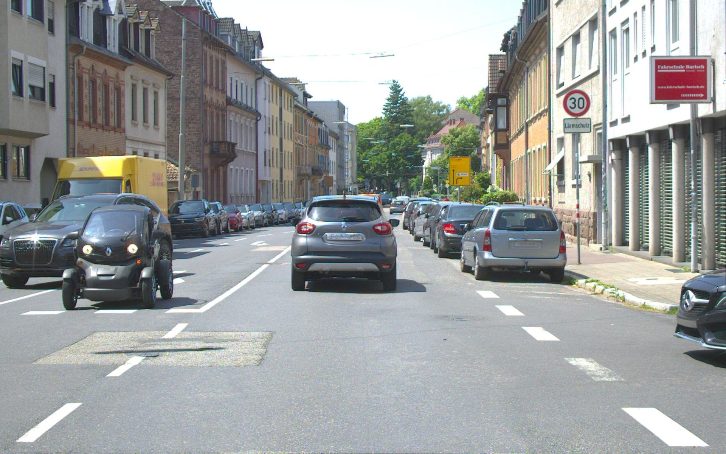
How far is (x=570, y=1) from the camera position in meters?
42.5

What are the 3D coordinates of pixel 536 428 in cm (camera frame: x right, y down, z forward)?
(118, 138, 871)

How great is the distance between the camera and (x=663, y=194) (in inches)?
1099

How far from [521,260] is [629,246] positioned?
9.91 m

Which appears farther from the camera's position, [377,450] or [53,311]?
[53,311]

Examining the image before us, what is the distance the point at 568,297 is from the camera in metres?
20.1

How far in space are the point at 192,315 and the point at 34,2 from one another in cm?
2987

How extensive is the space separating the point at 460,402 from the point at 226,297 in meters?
9.95

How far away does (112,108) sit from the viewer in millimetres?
56199

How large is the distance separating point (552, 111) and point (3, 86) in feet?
65.3

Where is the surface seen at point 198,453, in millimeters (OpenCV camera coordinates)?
(-984, 1392, 7848)

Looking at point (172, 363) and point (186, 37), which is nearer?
point (172, 363)

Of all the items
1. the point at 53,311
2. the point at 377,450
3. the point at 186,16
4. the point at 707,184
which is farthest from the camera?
the point at 186,16

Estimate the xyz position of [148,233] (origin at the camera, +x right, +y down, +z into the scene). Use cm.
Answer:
(-309, 17, 1879)

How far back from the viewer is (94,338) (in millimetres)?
14079

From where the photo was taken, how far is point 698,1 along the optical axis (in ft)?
78.3

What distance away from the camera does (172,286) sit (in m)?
19.5

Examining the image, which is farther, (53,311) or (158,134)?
(158,134)

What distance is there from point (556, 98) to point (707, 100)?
26.1 m

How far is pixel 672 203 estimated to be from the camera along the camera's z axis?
28.0 meters

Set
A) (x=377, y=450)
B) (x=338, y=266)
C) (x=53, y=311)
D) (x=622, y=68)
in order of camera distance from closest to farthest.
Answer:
(x=377, y=450), (x=53, y=311), (x=338, y=266), (x=622, y=68)

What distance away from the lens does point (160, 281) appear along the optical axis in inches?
700

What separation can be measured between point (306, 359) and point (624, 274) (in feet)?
42.6
